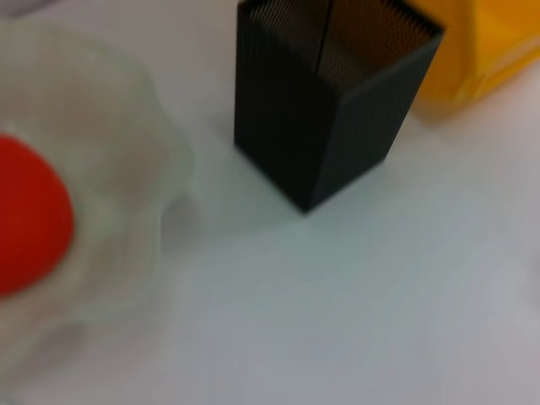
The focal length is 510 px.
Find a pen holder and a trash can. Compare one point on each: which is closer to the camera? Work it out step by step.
Pen holder: pixel (337, 101), depth ≈ 22.3 cm
Trash can: pixel (494, 43), depth ≈ 30.8 cm
Depths: 22.3 < 30.8
Answer: pen holder
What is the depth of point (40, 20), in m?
0.37
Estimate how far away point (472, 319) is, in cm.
28.0
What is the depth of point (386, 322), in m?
0.28
